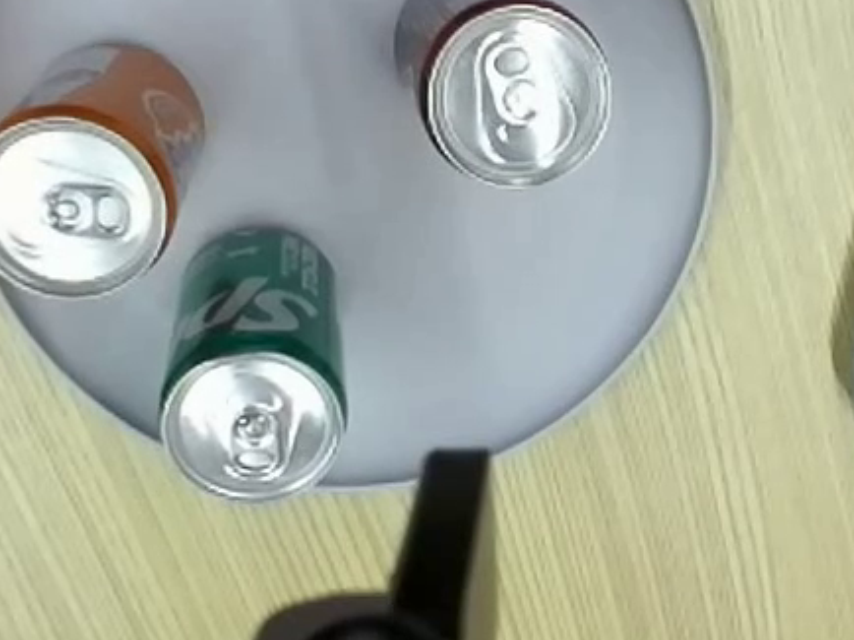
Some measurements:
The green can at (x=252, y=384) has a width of 5.2 centimeters.
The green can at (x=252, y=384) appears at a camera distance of 43.2 centimeters.
